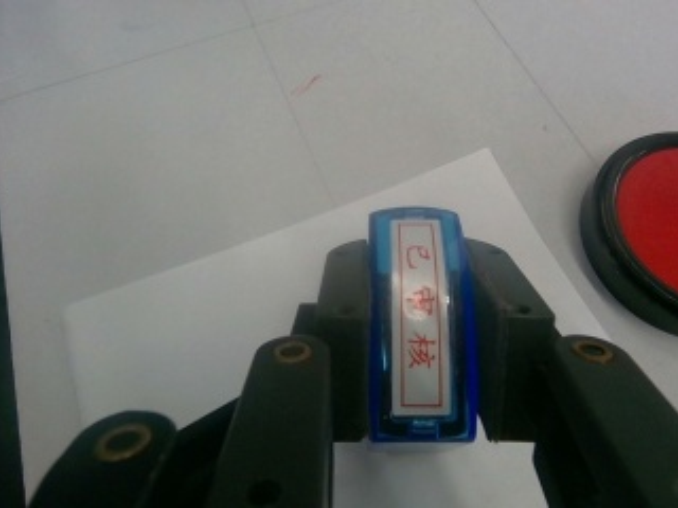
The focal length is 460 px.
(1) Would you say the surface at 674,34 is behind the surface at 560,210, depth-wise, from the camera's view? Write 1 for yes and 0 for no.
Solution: 1
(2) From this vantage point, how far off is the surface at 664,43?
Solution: About 17.8 cm.
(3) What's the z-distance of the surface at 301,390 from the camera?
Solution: About 6.2 cm.
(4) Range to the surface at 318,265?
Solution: About 14.9 cm.
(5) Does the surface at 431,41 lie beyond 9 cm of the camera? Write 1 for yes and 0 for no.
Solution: 1
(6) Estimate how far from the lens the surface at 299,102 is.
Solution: About 17.7 cm.
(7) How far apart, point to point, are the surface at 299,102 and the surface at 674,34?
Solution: About 15.7 cm.
